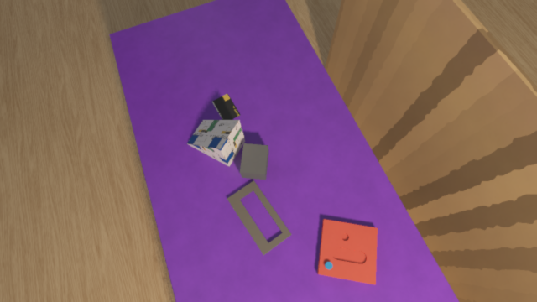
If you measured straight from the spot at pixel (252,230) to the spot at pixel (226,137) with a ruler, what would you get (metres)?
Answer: 0.24 m
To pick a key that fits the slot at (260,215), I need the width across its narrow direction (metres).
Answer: 0.04 m
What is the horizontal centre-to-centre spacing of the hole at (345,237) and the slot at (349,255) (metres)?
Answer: 0.04 m
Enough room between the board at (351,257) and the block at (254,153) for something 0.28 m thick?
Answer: no
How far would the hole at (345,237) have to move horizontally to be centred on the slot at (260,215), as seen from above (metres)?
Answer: 0.21 m
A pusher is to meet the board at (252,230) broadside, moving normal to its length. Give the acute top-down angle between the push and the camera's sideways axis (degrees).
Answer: 30°
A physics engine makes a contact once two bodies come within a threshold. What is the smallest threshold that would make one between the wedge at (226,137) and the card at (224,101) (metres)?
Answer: 0.02 m
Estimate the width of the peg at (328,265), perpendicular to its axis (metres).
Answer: 0.02 m
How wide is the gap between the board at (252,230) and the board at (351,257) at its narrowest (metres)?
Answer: 0.07 m
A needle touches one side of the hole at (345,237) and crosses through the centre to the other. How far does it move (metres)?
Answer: 0.02 m
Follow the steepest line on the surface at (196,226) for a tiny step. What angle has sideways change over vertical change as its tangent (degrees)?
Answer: 90°
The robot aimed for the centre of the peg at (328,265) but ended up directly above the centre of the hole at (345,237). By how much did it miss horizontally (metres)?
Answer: 0.08 m
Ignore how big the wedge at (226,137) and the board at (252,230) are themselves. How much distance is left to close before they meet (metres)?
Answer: 0.07 m
